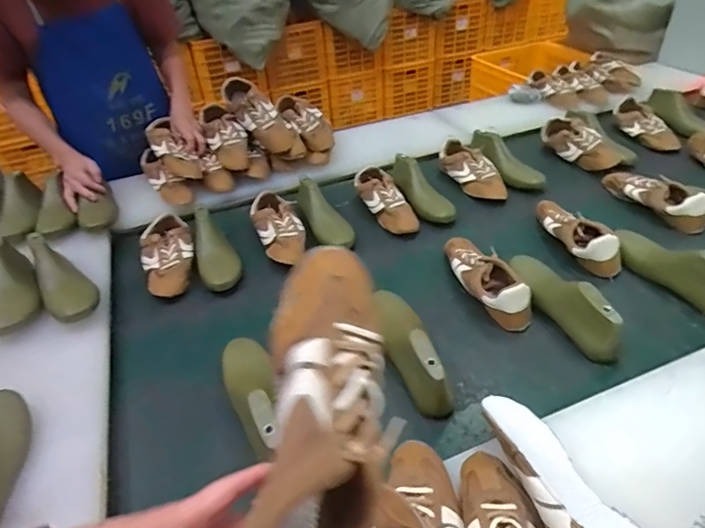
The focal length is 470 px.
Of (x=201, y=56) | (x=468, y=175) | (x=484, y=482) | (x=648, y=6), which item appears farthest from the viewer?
(x=201, y=56)

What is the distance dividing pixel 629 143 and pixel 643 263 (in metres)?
0.695

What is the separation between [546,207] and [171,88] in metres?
1.135

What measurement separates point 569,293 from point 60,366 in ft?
2.925

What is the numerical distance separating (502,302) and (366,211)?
474mm

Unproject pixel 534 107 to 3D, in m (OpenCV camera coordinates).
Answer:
(0.602, -0.518, 1.574)

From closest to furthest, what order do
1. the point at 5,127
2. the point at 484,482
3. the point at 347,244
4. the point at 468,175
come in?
the point at 484,482, the point at 347,244, the point at 468,175, the point at 5,127

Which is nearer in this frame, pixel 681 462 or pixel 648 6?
pixel 681 462

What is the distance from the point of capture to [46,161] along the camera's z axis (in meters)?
2.305

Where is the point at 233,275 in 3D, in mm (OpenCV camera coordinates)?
(-245, 24, 974)

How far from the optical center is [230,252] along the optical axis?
3.343ft

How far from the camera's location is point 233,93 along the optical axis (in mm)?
1285

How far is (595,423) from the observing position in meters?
0.648

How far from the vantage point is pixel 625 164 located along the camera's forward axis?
1265 mm

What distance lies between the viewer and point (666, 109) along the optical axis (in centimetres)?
145.9

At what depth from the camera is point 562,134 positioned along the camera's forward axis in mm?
1345

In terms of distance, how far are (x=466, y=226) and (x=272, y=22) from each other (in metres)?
2.083

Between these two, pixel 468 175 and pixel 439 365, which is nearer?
pixel 439 365

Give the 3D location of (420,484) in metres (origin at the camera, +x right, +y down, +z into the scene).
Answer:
(0.081, 0.260, 0.558)

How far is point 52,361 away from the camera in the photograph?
835mm

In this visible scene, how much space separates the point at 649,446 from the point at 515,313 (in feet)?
0.957

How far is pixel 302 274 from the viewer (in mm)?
381

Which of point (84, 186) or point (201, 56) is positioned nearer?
point (84, 186)
